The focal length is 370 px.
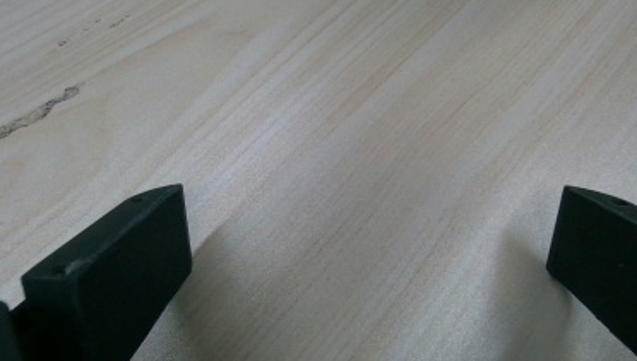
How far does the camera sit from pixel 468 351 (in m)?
0.088

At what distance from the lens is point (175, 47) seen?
13.3 cm

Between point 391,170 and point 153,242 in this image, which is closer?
point 153,242

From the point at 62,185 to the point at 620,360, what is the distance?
155mm

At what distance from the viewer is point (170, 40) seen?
13.5cm

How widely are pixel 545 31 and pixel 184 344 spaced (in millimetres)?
155

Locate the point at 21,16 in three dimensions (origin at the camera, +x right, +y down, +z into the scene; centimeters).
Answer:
(-11.1, -6.2, 14.3)

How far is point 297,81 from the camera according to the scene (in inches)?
4.92

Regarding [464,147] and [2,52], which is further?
[2,52]

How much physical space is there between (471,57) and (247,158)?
85mm

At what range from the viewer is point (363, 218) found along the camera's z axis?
0.340ft

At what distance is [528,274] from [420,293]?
1.16 inches

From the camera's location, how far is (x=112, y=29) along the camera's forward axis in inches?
5.43

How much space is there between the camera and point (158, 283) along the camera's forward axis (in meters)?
0.073

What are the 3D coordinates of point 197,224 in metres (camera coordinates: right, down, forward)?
(-0.033, 0.012, 0.105)

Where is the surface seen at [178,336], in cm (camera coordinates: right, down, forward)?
(-3.4, 3.8, 9.3)

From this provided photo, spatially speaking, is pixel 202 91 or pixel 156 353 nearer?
pixel 156 353

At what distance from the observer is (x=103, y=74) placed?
0.129m

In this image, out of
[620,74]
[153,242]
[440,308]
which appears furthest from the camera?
[620,74]

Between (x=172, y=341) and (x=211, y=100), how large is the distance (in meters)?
0.072

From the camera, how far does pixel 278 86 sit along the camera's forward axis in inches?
4.89

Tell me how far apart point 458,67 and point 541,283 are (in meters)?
0.074

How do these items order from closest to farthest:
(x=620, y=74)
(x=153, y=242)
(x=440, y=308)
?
(x=153, y=242), (x=440, y=308), (x=620, y=74)
